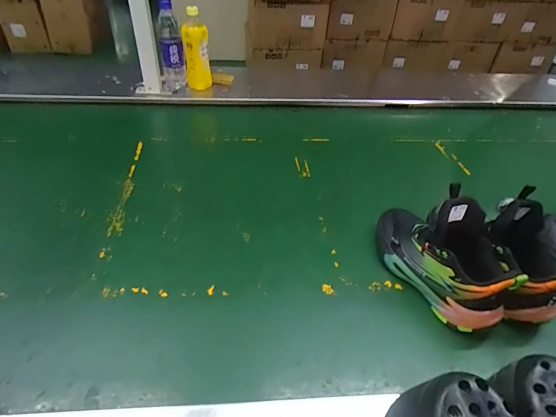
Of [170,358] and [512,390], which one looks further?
[170,358]

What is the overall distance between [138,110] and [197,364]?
796mm

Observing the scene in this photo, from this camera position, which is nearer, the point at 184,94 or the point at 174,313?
the point at 174,313

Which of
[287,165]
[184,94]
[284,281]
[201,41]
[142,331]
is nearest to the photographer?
[142,331]

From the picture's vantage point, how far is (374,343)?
20.21 inches

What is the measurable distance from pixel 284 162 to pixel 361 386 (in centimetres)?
50.9

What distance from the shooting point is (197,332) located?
524 millimetres

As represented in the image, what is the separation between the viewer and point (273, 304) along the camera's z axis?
21.98 inches

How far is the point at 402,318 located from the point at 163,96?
85.1 centimetres

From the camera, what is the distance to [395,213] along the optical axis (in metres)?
0.645

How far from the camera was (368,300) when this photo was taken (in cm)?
56.9

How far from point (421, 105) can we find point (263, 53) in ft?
6.051

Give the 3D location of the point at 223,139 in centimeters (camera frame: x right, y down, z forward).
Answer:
(-13.9, -17.6, 91.9)

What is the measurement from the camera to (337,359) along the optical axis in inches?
19.41

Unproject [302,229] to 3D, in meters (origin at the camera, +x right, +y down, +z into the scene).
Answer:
(0.044, 0.039, 0.672)

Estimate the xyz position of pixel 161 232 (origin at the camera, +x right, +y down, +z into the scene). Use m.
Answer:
(-0.209, 0.042, 0.654)

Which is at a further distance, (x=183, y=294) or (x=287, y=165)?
(x=287, y=165)

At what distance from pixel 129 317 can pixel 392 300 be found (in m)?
0.399

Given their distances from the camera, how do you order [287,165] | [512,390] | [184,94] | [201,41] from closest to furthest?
1. [512,390]
2. [287,165]
3. [201,41]
4. [184,94]

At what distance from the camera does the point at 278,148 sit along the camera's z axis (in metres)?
0.902

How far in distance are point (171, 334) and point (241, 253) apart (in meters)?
0.174

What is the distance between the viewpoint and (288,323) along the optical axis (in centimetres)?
53.7

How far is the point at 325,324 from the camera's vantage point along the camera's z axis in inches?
21.07
